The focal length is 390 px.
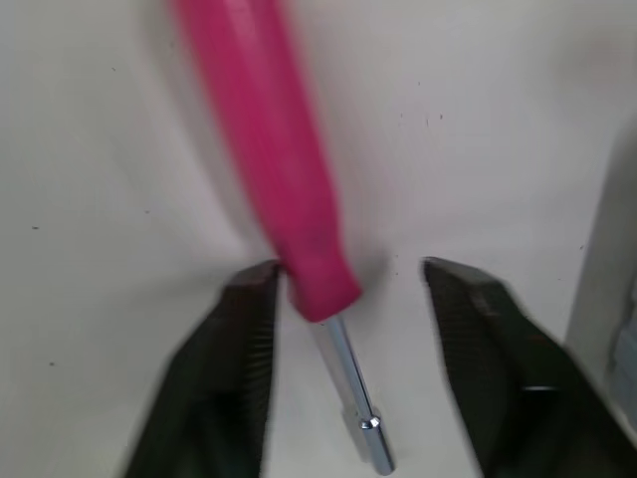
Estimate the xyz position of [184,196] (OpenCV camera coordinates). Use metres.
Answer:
(-0.030, -0.010, 0.087)

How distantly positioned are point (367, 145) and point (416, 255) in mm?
32

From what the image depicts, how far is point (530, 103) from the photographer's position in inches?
3.51

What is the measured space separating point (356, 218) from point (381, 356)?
0.142 ft

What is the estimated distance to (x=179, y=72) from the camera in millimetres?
76

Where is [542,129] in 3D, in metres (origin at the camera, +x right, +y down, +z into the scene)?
(0.053, -0.026, 0.091)

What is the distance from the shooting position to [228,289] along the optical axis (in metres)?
0.088

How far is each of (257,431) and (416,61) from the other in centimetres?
8.3

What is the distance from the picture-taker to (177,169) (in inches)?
3.32

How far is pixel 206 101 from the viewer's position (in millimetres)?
78

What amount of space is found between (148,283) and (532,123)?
0.327ft

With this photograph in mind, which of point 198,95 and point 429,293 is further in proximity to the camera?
point 429,293

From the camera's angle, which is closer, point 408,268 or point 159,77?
point 159,77

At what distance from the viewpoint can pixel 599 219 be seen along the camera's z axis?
10.0 cm

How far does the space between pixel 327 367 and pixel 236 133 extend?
68 mm

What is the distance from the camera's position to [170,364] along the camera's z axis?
0.227 ft

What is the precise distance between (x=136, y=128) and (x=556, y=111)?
0.094m

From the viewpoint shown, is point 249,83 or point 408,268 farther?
point 408,268

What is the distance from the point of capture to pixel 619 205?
9.9 cm

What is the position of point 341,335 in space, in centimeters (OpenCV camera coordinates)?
(0.6, 2.5, 10.2)

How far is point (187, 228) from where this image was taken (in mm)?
90
